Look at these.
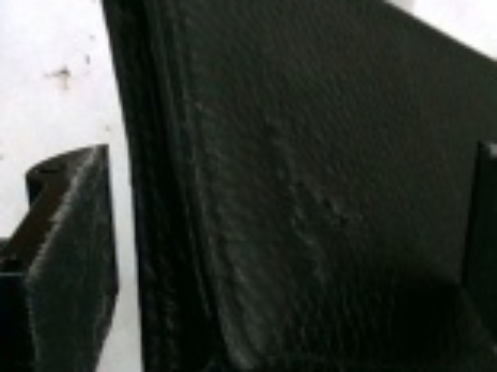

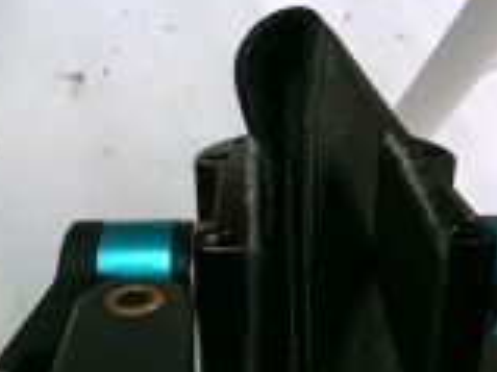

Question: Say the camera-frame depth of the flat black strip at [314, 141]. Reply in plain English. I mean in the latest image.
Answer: In camera coordinates, the flat black strip at [314, 141] has a depth of 111 millimeters.

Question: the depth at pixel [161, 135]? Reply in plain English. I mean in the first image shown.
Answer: Pixel [161, 135] has a depth from the camera of 93 millimeters.

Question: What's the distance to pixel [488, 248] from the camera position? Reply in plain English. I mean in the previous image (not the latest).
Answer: From the lens, pixel [488, 248] is about 101 millimeters away.

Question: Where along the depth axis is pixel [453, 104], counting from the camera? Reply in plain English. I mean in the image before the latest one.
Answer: Pixel [453, 104] has a depth from the camera of 154 millimeters.

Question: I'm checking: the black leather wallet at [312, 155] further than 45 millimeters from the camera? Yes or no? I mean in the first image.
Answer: yes

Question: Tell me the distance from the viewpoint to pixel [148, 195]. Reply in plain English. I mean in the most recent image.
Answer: Measured from the camera, pixel [148, 195] is 277 millimeters away.

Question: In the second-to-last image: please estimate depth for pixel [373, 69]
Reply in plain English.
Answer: Pixel [373, 69] lies at roughly 134 millimeters from the camera.

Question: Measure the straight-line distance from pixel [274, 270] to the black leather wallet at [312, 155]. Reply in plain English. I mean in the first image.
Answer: The distance from pixel [274, 270] to the black leather wallet at [312, 155] is 23 millimeters.

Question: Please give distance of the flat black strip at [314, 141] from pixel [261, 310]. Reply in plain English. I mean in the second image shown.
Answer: A straight line from the flat black strip at [314, 141] to pixel [261, 310] would be 33 millimeters long.

